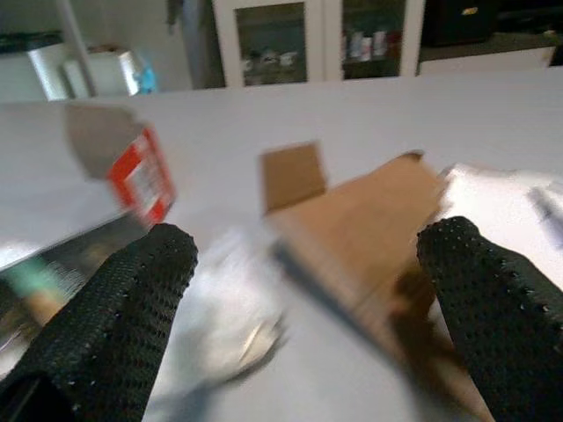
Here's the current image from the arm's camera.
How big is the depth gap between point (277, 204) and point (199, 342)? 0.049 m
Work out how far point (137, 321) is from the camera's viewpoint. 0.068 m
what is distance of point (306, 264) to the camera 0.156 m
